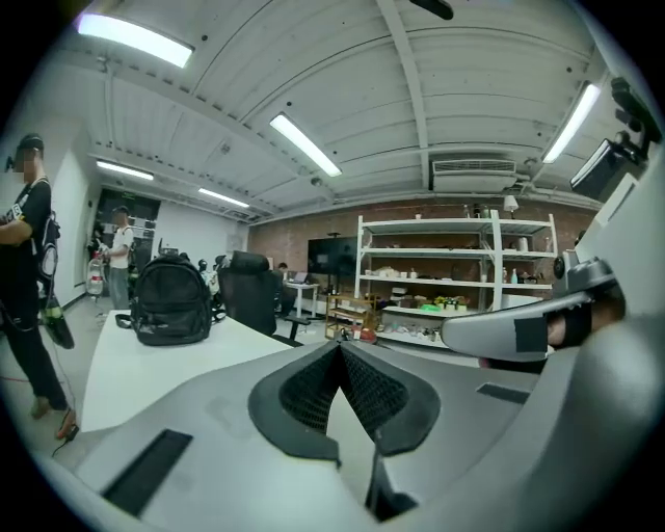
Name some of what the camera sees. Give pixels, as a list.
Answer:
- backpack (168,301)

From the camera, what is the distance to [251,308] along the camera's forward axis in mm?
1143

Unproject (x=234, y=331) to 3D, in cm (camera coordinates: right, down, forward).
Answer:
(-43.7, 28.5, 57.3)

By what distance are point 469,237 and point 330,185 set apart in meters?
2.79

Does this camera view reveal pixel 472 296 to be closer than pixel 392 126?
No

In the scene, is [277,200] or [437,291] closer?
[437,291]

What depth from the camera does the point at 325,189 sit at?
3.20m

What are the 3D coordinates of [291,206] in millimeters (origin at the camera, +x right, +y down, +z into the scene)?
(-1315, -1709, 4301)

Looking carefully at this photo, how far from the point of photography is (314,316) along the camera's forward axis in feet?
10.90

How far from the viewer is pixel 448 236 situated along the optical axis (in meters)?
2.32

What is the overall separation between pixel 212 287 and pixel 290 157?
7.752ft

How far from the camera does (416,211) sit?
8.736 feet

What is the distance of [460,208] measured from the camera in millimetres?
2262

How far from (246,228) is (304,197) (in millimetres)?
2730

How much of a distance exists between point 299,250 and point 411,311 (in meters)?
2.96

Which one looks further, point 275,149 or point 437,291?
point 437,291

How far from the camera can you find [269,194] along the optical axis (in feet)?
11.93

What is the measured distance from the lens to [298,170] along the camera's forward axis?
2.47 meters
